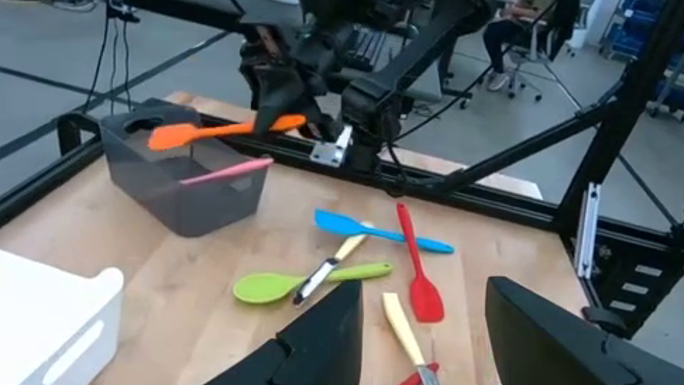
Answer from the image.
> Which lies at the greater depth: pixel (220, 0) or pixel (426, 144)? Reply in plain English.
Pixel (426, 144) is deeper.
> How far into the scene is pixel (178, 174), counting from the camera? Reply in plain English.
That's 67.3 cm.
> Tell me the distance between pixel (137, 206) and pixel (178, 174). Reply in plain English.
It's about 8.7 cm.
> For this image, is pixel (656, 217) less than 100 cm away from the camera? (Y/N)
N.
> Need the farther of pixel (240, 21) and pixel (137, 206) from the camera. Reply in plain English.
It would be pixel (137, 206).
